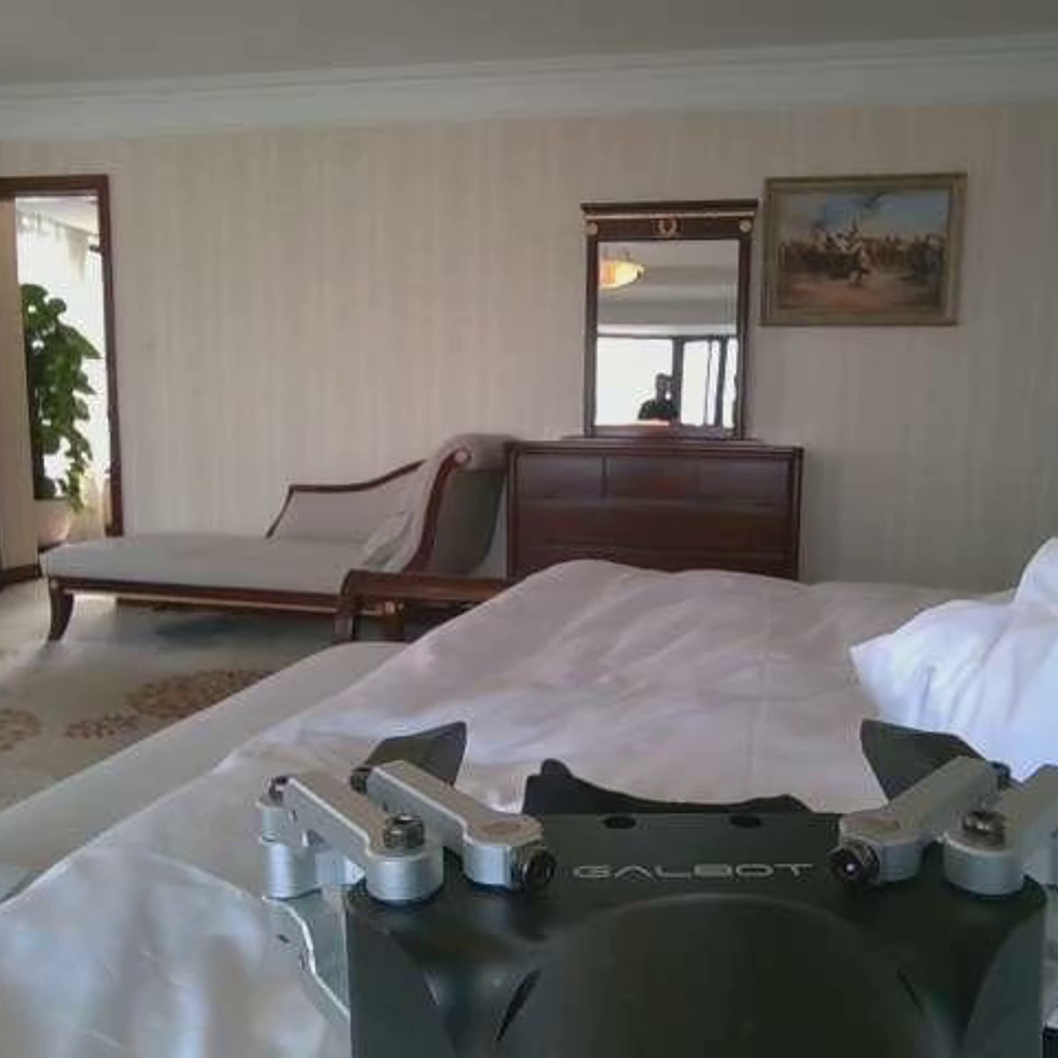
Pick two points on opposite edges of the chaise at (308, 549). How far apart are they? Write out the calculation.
Physical size ≈ 183.4 cm
Edges: (51, 621), (499, 497)
Size in the image = √((499 - 51)² + (621 - 497)²) = 465 px
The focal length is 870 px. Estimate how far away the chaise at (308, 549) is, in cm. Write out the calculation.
Distance = focal length · physical size / size in the image = 870 · 183.4 / 465 = 343.1 cm
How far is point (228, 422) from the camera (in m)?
3.91
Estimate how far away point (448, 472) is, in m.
3.10
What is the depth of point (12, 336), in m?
4.31
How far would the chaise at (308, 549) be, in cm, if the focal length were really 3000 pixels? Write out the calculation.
Distance = focal length · physical size / size in the image = 3000 · 183.4 / 465 = 1183.2 cm
